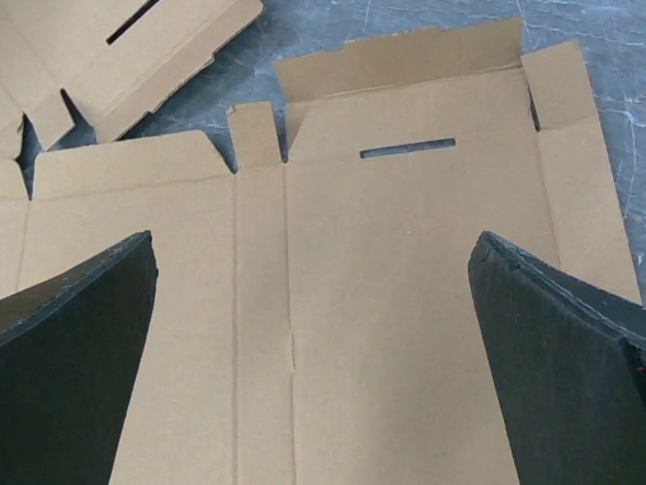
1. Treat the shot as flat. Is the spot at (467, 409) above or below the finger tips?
below
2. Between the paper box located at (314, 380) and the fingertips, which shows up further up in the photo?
the fingertips
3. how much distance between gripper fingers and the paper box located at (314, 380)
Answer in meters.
about 0.138 m
